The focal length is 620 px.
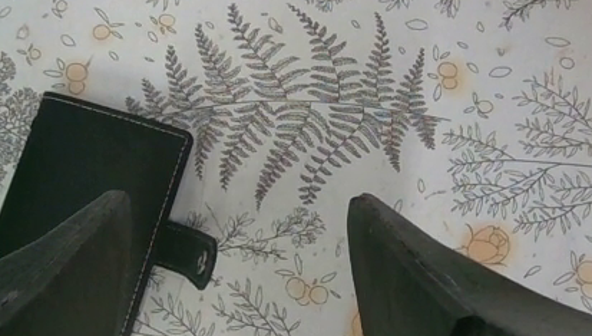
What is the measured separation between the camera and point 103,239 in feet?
0.393

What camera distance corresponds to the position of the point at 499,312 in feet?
0.273

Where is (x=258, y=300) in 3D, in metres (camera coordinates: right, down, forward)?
(-0.018, 0.060, 0.284)

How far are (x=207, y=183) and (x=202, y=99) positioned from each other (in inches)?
1.61

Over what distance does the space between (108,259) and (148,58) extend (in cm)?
19.5

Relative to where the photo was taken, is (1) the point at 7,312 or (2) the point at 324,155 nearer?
(1) the point at 7,312

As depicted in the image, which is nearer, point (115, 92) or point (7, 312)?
point (7, 312)

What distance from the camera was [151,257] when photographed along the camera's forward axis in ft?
0.885

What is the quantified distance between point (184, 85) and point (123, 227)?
165 mm

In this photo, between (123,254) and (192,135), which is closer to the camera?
(123,254)

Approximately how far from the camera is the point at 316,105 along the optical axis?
299 millimetres

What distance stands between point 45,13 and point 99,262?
0.755 feet

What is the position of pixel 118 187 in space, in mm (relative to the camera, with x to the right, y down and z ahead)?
(-80, 9, 273)

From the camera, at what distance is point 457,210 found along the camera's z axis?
11.50 inches

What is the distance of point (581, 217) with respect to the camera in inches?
11.51

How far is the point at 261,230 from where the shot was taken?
0.289 m

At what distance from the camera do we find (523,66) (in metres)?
0.303

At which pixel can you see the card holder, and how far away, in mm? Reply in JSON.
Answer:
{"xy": [86, 165], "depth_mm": 274}
